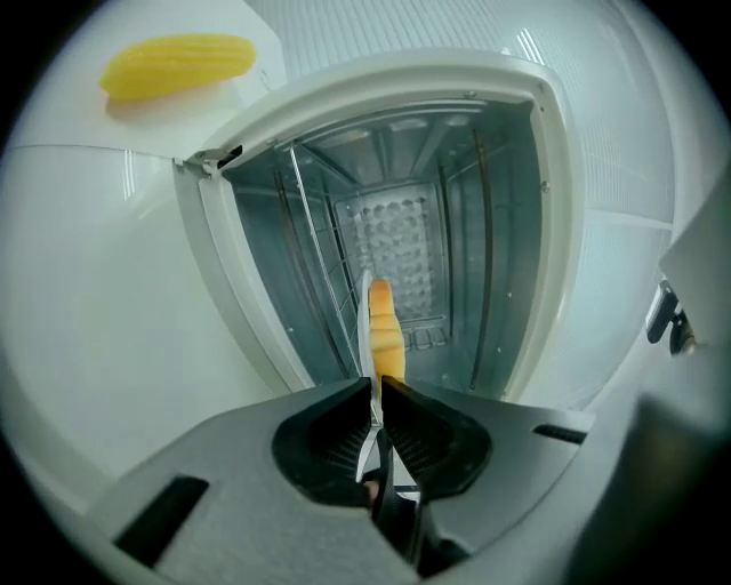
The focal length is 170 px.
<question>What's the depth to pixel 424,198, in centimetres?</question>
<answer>29.4</answer>
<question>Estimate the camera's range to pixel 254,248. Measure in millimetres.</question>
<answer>123</answer>
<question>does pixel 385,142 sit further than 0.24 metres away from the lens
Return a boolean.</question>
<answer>False</answer>
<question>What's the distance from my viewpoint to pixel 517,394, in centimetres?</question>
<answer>13.0</answer>
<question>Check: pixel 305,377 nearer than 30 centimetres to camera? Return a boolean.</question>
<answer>True</answer>
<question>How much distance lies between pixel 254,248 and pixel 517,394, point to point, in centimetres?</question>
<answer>28.6</answer>
